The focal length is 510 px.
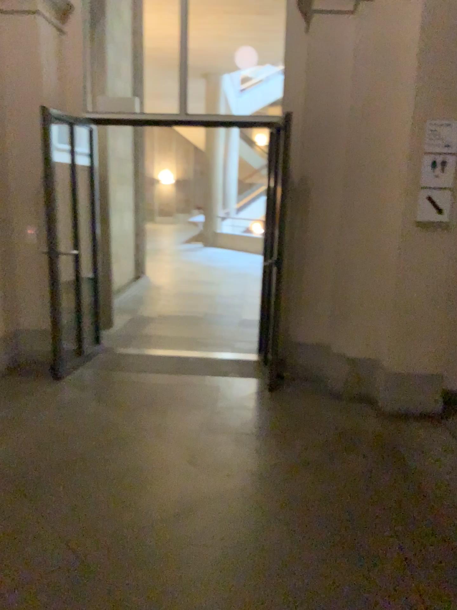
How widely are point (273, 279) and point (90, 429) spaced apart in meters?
1.84

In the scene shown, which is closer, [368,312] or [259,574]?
[259,574]

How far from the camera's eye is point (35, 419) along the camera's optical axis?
136 inches

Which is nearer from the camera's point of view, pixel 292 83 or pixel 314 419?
pixel 314 419

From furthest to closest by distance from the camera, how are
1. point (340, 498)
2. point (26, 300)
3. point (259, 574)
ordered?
point (26, 300), point (340, 498), point (259, 574)

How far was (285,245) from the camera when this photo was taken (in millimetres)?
4211

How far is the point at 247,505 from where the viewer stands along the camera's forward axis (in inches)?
101

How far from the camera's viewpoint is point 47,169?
154 inches

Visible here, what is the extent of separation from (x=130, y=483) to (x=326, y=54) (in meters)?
3.27

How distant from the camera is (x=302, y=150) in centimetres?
400

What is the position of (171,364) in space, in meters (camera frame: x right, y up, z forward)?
(-0.52, -0.55, 4.59)

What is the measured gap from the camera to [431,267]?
11.2 ft

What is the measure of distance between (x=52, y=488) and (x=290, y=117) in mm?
3099

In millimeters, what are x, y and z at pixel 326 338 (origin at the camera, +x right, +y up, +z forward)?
(777, -282, 4121)

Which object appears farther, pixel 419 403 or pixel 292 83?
pixel 292 83

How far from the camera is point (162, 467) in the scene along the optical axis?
290cm

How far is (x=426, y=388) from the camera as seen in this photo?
3609 millimetres

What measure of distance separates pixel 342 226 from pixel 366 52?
122 centimetres

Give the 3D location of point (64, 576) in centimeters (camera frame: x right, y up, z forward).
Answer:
(-67, -110, 206)

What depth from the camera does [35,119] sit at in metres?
4.12

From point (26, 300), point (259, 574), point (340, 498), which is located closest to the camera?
point (259, 574)

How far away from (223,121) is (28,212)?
186 centimetres

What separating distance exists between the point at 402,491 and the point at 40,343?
120 inches
